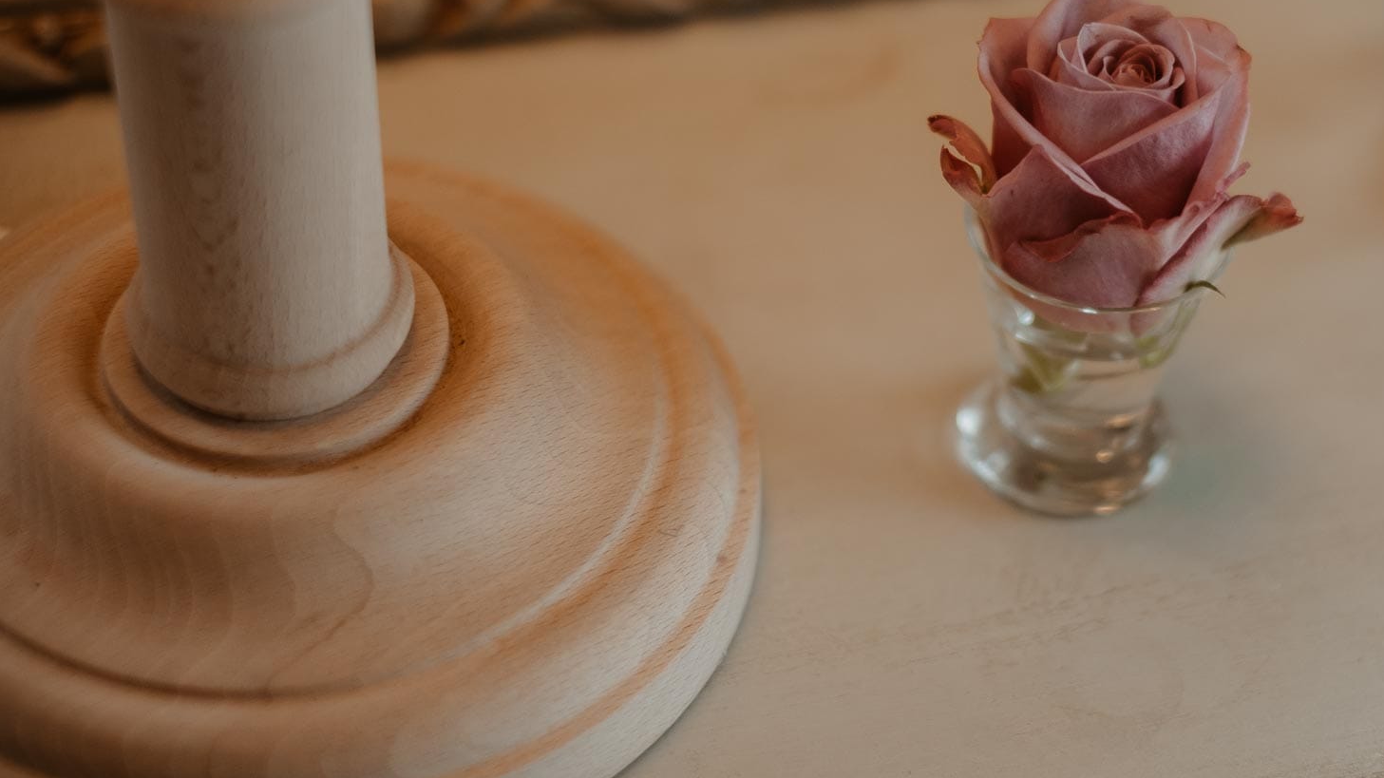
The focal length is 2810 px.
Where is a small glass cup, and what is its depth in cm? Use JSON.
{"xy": [1068, 395], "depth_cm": 58.1}
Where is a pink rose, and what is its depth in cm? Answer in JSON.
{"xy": [1109, 149], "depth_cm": 53.1}
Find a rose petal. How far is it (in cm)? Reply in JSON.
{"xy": [1216, 243], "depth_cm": 54.5}
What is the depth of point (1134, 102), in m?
0.529
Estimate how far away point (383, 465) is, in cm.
51.9
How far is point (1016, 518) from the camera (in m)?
0.592
